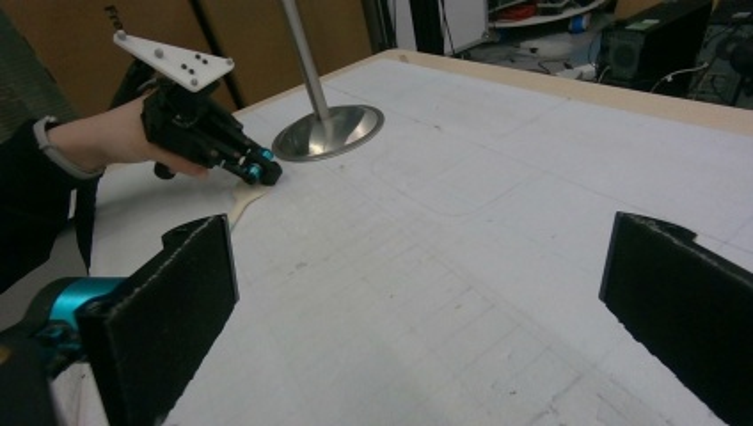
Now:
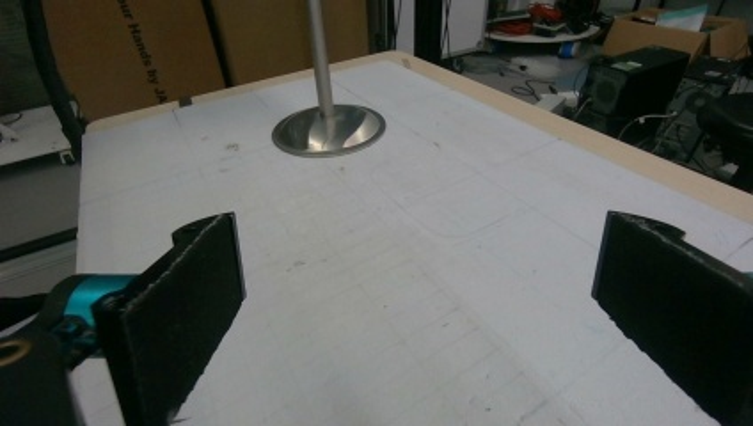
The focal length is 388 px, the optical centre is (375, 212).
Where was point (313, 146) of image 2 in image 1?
[313, 150]
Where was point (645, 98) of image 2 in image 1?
[669, 55]
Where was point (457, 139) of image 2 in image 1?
[458, 118]
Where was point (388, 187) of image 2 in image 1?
[389, 176]
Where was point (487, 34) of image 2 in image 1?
[491, 24]
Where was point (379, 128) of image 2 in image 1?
[377, 122]
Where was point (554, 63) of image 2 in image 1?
[566, 39]
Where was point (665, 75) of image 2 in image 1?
[687, 27]
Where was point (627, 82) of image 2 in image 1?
[646, 41]
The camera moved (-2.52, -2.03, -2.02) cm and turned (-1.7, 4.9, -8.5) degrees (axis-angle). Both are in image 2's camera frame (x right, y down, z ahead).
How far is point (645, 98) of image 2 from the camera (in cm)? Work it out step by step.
In image 1: (669, 55)
Lens distortion: small
With the camera's turn undone = (669, 55) rotated by (1.7, -4.9, 8.5) degrees = (642, 92)
Disparity in y = 92 - 98 = -6 px, too small to triangulate
Depth by eye ≈ 164.8 cm
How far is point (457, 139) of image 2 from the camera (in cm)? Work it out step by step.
In image 1: (458, 118)
Lens distortion: small
With the camera's turn undone = (458, 118) rotated by (1.7, -4.9, 8.5) degrees = (438, 118)
Disparity in y = 118 - 139 = -21 px
Pixels from centre = 118 - 212 = -94 px
Depth = (focal length × move down - pixels from centre × move ahead) / disparity = (388 × (-2.03) - (-94) × (-2.02)) / (-21) = (-787.64 - 189.88) / (-21) = -977.52 / (-21) = 46.5 cm
